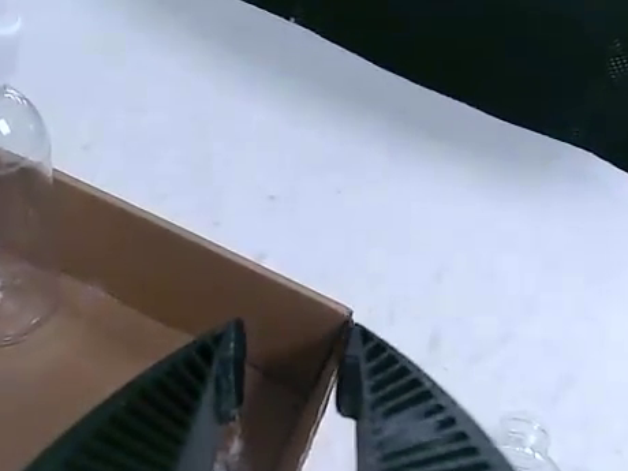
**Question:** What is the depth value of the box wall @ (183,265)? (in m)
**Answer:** 0.213

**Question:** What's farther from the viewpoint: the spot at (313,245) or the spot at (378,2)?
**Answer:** spot at (378,2)

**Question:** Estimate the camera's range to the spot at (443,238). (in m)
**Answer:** 0.315

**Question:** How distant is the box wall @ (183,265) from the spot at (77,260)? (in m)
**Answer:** 0.052

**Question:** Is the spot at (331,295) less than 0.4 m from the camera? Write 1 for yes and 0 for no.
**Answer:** 1

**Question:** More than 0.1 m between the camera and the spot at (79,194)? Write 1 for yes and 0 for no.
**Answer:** 1

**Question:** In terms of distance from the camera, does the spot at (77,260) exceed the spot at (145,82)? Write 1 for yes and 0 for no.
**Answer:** 0

